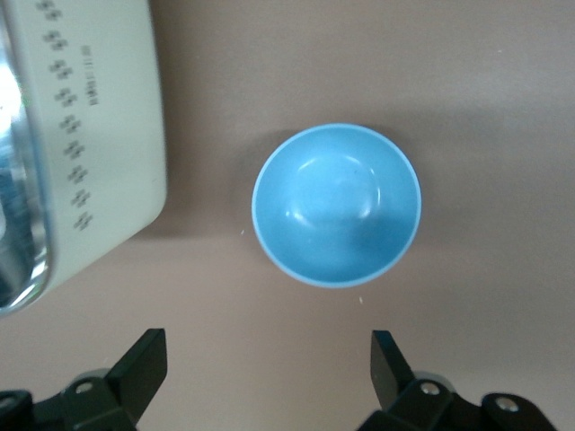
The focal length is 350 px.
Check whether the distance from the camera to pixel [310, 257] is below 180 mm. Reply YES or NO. NO
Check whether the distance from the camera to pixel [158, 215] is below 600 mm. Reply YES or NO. YES
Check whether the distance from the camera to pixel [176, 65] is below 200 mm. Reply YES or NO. NO
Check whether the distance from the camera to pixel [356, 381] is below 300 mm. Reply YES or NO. NO
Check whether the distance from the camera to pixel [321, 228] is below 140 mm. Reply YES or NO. NO
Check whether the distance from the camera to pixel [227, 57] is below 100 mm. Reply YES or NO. NO
